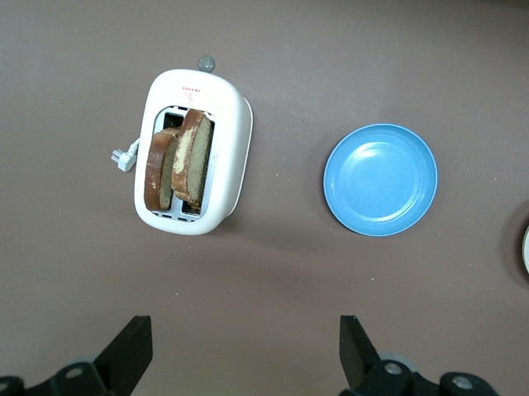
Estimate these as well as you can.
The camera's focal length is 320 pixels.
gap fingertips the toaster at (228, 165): 29.2 centimetres
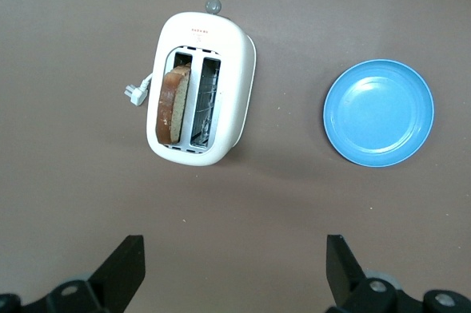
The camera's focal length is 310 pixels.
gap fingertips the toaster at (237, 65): 30.9 centimetres
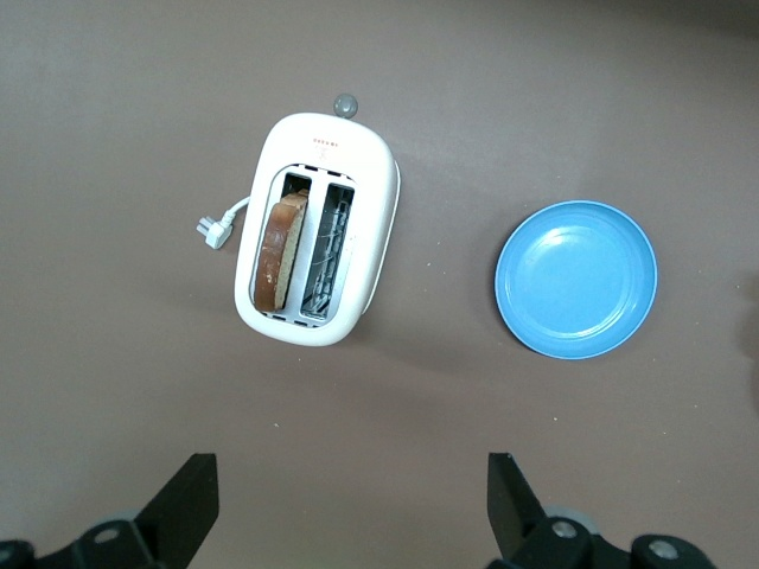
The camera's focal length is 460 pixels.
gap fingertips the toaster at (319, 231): 30.3 centimetres
